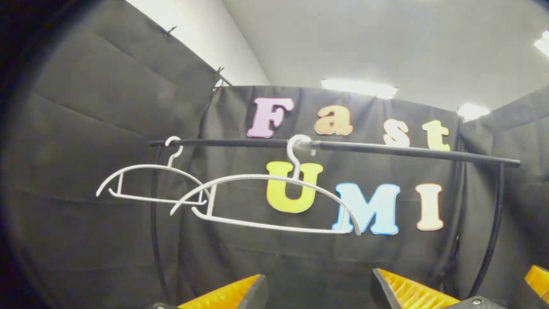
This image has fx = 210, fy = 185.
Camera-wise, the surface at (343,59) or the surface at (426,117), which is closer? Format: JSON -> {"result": "surface at (426,117)"}
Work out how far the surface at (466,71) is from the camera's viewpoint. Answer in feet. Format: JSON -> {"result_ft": 5.3}
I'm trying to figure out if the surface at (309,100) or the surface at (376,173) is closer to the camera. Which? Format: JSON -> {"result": "surface at (376,173)"}
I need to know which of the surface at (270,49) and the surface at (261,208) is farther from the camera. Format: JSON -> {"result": "surface at (270,49)"}
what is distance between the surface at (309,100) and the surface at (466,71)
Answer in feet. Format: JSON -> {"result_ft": 8.1}
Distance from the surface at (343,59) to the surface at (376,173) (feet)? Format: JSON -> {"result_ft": 7.1}
